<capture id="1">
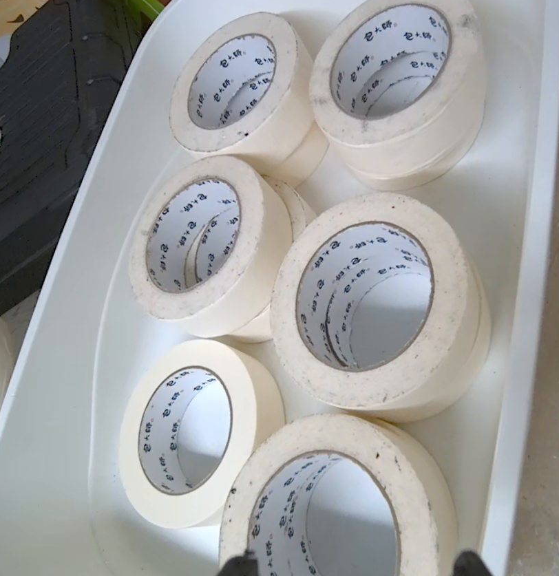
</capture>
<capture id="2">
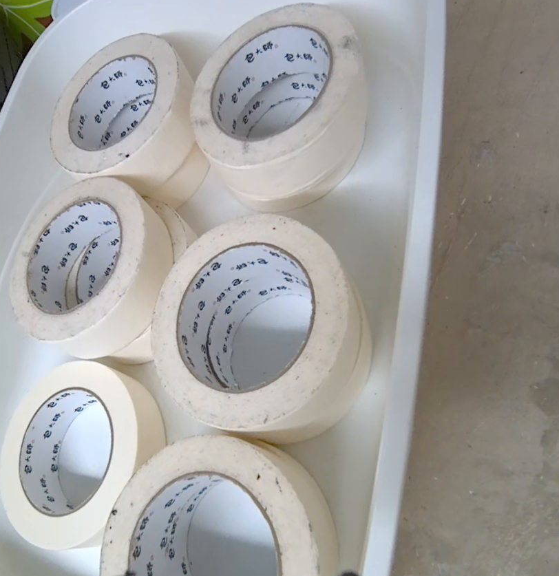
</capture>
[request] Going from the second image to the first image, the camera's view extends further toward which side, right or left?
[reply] left
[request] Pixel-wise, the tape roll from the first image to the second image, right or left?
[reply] left
